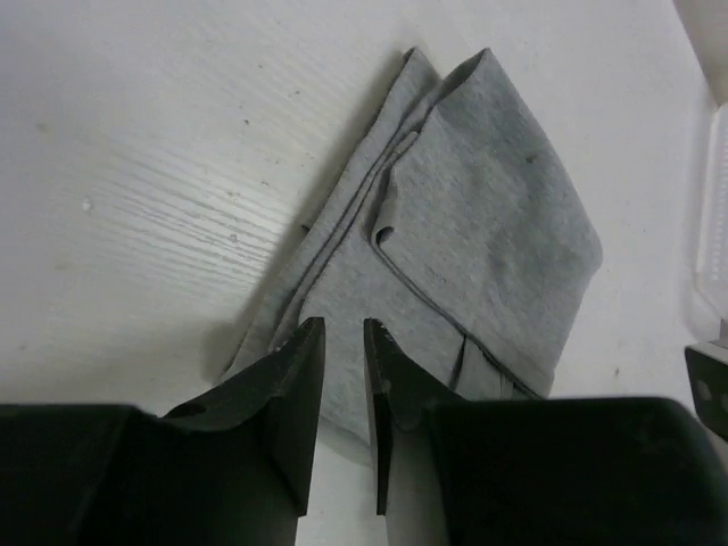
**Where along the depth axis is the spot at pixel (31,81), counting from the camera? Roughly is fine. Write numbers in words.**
thirteen centimetres

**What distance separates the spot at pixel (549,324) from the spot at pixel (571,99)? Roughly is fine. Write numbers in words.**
nineteen centimetres

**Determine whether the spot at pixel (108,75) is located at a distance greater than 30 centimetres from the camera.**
nope

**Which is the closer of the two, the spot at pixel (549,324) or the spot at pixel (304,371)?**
the spot at pixel (304,371)

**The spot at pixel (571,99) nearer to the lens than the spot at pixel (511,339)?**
nope

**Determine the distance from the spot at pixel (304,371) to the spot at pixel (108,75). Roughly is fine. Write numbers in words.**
eleven centimetres

